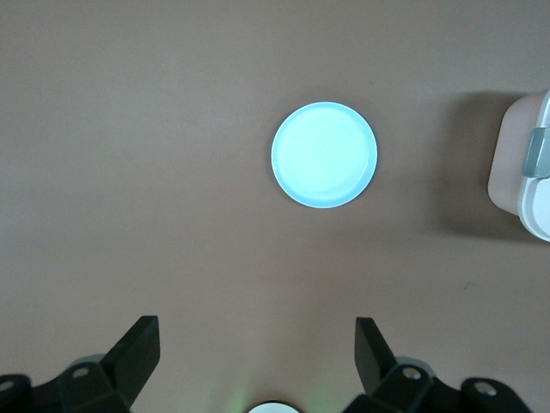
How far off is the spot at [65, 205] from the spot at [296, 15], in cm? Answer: 56 cm.
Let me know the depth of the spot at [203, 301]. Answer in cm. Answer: 68 cm.
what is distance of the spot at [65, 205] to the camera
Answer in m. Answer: 0.66 m.
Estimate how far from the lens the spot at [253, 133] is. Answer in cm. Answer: 61 cm.
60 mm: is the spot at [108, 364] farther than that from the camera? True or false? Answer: True.
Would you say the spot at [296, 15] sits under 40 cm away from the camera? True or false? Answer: False.
